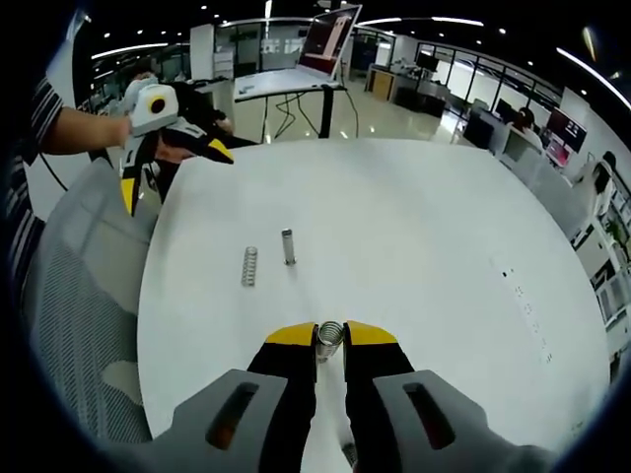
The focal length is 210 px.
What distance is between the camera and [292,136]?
2114mm

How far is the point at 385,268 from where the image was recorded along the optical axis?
27.0 centimetres

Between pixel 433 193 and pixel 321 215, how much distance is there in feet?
0.839

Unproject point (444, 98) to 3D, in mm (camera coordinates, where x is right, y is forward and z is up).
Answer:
(2830, 3569, 3178)

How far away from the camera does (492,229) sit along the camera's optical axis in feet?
1.145

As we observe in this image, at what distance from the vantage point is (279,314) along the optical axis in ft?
0.714

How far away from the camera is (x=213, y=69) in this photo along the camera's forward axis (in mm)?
3370

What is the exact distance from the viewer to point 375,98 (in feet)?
13.218

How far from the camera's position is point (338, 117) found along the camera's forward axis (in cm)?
277.3

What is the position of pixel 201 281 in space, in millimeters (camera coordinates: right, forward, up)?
(-160, 232, -64)

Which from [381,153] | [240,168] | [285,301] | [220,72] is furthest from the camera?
[220,72]

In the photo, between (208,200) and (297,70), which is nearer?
(208,200)

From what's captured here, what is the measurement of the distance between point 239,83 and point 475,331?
0.810 m

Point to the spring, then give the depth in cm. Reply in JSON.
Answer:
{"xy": [327, 336], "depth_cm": 11.4}

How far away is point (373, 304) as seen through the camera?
234 mm

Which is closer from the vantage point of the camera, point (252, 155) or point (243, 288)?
point (243, 288)

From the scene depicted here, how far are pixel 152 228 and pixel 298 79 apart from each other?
51.3 cm

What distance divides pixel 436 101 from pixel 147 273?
5303 millimetres
